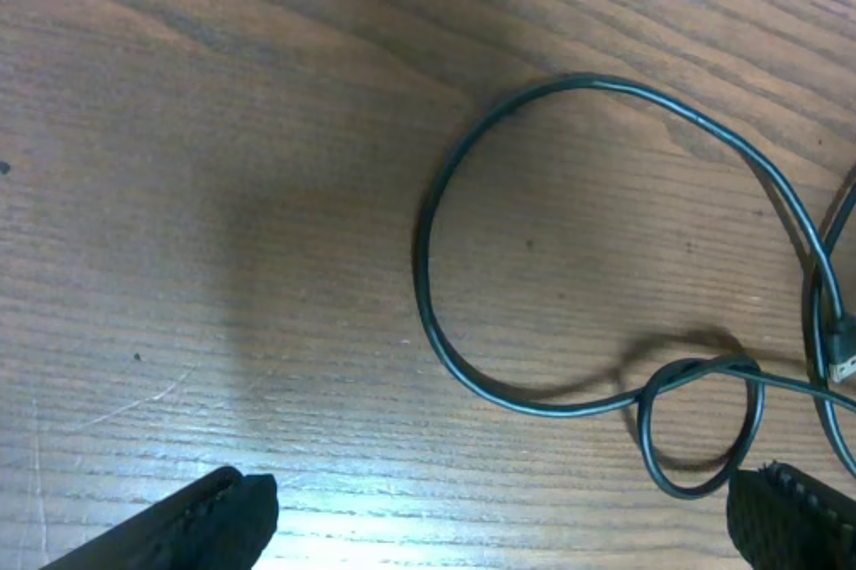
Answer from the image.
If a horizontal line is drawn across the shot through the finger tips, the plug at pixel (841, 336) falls above it.
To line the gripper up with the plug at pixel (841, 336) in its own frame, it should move 14.1 centimeters to the right and 3.9 centimeters down.
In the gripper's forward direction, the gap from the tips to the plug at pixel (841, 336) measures 12.9 centimeters.
